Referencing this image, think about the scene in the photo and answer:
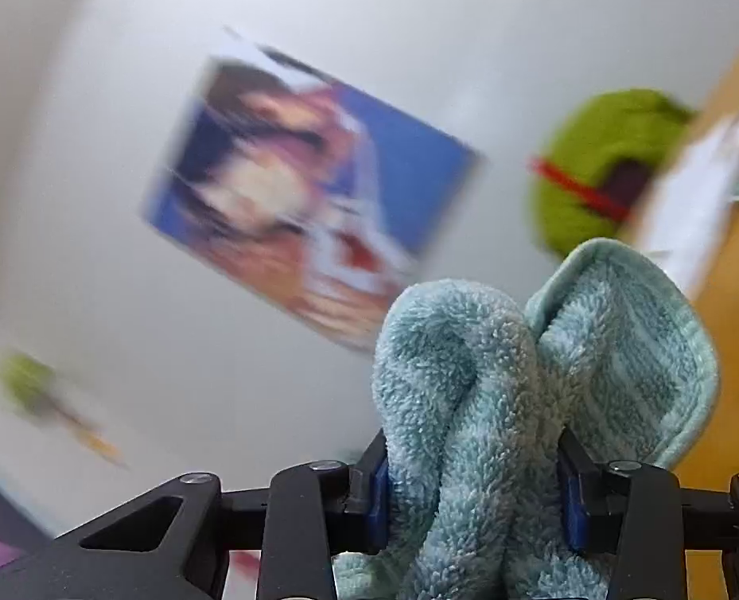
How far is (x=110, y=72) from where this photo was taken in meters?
1.863

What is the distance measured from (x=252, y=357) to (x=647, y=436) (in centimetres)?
183.3

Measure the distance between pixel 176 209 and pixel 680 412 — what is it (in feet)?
6.310

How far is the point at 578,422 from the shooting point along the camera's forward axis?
11.9 centimetres

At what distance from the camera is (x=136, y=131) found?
1871mm

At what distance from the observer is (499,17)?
1519 millimetres

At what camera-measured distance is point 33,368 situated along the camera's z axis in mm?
2148

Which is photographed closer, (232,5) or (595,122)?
(595,122)

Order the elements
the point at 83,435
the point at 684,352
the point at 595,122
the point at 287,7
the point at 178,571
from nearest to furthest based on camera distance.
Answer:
the point at 178,571 < the point at 684,352 < the point at 595,122 < the point at 287,7 < the point at 83,435

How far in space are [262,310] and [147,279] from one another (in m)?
0.453

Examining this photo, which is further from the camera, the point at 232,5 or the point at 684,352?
the point at 232,5

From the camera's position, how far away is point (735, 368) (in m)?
0.268

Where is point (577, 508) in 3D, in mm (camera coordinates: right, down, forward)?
(33, 34, 89)

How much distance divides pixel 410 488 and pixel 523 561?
25mm

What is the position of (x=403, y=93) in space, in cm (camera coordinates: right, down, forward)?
(8.4, -58.6, 162.2)

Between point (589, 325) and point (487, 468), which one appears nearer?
point (487, 468)

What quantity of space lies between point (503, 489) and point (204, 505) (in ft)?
0.169

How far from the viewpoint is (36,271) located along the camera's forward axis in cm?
209.2

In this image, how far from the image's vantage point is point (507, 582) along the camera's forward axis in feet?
0.328

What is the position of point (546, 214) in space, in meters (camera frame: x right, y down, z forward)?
(0.442, -0.218, 1.438)

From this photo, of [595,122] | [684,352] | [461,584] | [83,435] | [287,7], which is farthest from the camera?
[83,435]

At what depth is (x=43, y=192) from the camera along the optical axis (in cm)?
202.1

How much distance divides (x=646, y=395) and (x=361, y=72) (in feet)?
5.477
